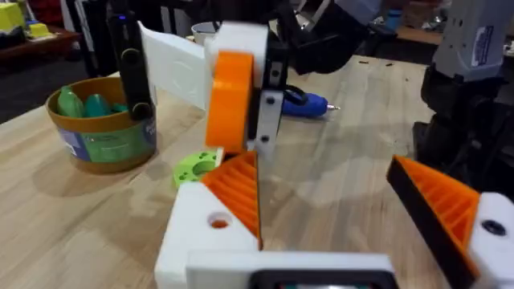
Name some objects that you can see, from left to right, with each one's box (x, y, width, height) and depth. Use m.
- yellow block: [29, 23, 22, 15]; 1.350 m
- brown plastic tub: [46, 77, 111, 96]; 0.393 m
- green plastic ring: [173, 152, 43, 37]; 0.411 m
- white cup: [191, 22, 25, 24]; 0.875 m
- blue pen: [282, 93, 59, 25]; 0.550 m

